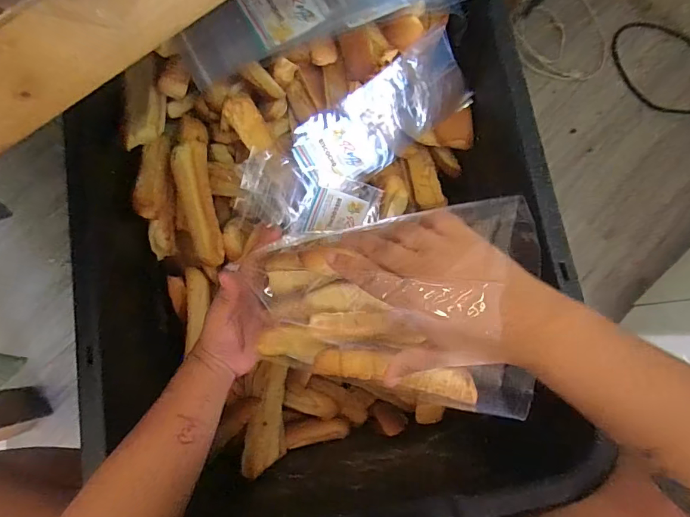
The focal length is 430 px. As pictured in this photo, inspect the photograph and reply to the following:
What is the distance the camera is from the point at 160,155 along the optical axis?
20.74 inches

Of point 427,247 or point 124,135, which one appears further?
point 124,135

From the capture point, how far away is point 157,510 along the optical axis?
0.316 m

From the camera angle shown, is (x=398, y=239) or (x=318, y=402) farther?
(x=318, y=402)

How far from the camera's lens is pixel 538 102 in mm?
882

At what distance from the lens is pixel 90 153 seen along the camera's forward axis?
421 mm

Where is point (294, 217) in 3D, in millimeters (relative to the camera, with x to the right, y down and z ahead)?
(-64, -52, 550)

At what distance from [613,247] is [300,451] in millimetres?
683

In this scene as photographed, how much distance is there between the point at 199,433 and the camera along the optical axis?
365mm

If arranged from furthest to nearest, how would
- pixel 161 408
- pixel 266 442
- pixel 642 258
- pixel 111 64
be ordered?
pixel 642 258
pixel 266 442
pixel 161 408
pixel 111 64

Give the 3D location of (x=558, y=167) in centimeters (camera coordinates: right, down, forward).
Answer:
(42.5, -18.1, 86.3)

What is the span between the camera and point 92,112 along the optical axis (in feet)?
1.354

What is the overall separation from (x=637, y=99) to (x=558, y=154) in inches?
8.26

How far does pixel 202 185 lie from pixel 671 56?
101.5cm

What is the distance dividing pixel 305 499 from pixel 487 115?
46.6 cm

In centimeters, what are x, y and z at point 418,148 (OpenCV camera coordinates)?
(10.3, -15.5, 61.1)

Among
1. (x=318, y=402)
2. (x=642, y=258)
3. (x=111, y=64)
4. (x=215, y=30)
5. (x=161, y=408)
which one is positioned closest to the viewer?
(x=111, y=64)

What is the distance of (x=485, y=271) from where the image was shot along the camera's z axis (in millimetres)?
264

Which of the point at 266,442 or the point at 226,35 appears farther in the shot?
the point at 266,442

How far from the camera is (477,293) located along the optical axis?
264mm

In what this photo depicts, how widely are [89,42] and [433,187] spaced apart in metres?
0.460

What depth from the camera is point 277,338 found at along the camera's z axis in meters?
0.405

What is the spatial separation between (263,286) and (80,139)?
0.736 feet
